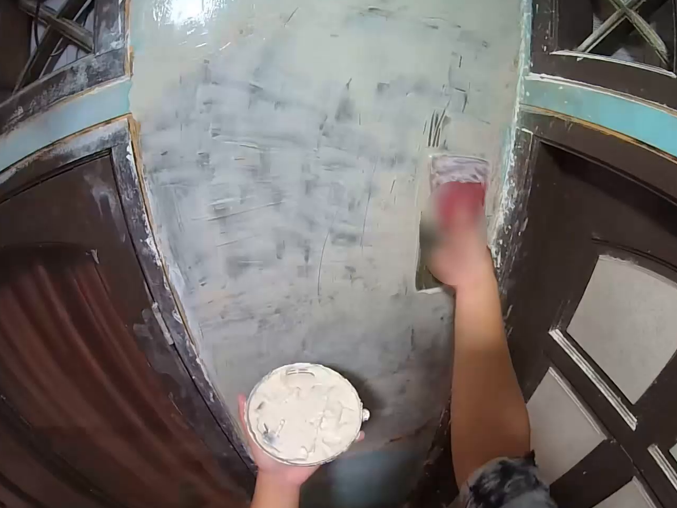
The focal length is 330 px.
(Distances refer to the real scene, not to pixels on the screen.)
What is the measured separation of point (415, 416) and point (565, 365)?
0.471 meters

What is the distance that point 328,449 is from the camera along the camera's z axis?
344mm

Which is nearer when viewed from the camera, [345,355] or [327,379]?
[327,379]

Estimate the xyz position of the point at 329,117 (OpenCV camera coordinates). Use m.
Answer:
(-0.015, -0.180, 0.403)

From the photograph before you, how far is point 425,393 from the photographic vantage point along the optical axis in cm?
78.8

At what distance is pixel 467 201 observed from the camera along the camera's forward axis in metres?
0.483

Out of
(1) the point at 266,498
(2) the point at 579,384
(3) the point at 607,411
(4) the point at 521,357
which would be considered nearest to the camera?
(1) the point at 266,498

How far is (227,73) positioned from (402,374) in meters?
0.692

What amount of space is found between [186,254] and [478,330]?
42.0 cm

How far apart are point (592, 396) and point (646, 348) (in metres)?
0.166

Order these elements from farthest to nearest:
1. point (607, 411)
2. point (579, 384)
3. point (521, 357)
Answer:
point (521, 357) → point (579, 384) → point (607, 411)

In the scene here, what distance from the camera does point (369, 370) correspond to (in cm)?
66.8

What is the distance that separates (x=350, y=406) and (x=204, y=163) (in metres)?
0.374

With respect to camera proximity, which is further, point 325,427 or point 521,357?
point 521,357

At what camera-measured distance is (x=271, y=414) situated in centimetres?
39.0

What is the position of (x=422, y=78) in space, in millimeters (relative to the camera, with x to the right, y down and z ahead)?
(113, -253, 401)

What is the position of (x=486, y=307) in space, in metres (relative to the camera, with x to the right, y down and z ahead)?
(0.191, 0.067, 0.385)

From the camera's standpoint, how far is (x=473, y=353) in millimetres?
369

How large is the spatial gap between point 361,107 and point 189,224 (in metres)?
0.284

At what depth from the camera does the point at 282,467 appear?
0.346 metres

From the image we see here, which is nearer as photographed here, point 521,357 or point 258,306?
point 258,306

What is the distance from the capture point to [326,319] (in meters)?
0.573

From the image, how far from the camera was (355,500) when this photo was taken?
3.812ft
